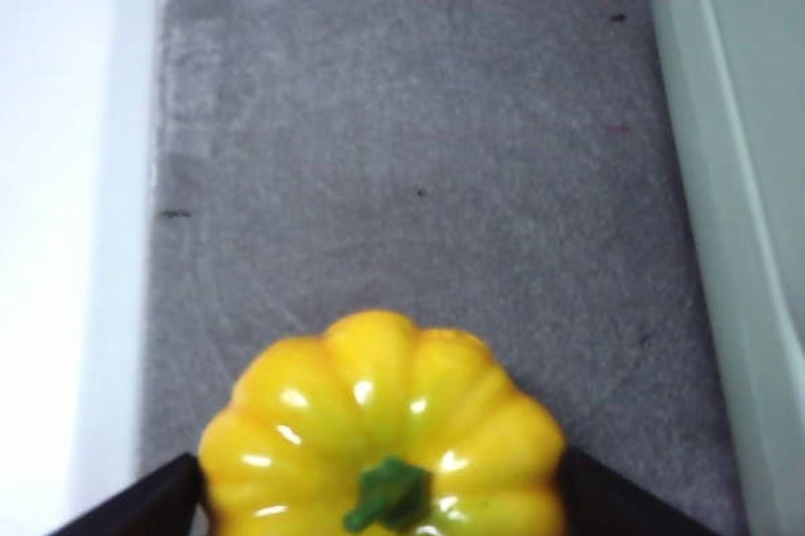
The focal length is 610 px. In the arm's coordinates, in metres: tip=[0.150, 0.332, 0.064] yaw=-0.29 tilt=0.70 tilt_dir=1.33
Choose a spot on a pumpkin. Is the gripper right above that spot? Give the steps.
Pumpkin: at (385, 533)
Where the gripper would land: (384, 472)
Error right in the image ≈ 0.001 m
Error up in the image ≈ -0.012 m
Image right, in the arm's axes = (cos(yaw), sin(yaw)) = (cos(-0.29), sin(-0.29)) = (0.958, -0.286)
Image up, in the arm's axes = (-sin(yaw), cos(yaw)) = (0.286, 0.958)
Move = error right · image right + error up · image up = 0.001 · (0.958, -0.286) + (-0.012) · (0.286, 0.958) = (-0.002, -0.012) m
New position = tip + move = (0.150, 0.332) + (-0.002, -0.012) = (0.148, 0.320) m
Length of the move = √((-0.002)² + (-0.012)²) = 0.012 m
Lined up (within 0.02 m)? 0.012 < 0.02, so yes
